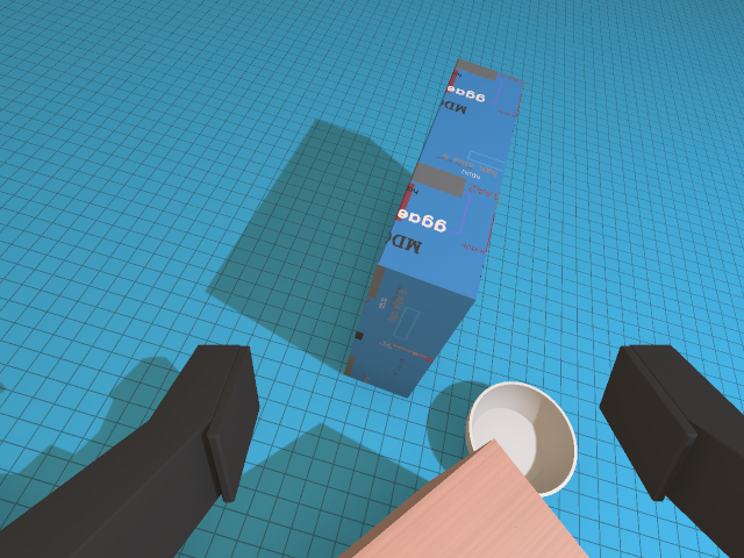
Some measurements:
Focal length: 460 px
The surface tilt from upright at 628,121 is 90 degrees.
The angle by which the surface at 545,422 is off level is 66 degrees.
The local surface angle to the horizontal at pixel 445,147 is 0 degrees.
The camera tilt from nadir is 34 degrees.
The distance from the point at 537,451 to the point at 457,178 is 17.8cm.
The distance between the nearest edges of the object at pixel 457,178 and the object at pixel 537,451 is 3.4cm.
